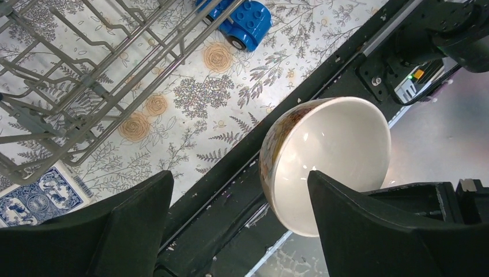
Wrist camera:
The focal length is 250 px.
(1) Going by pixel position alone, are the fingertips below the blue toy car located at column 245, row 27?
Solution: Yes
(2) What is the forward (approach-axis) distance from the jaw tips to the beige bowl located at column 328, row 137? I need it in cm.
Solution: 6.6 cm
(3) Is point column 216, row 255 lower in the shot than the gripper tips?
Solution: Yes
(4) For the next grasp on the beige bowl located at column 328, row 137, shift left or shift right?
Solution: Right
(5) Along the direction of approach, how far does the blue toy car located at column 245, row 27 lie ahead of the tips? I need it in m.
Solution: 0.228 m
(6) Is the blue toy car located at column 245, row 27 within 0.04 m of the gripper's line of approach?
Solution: Yes
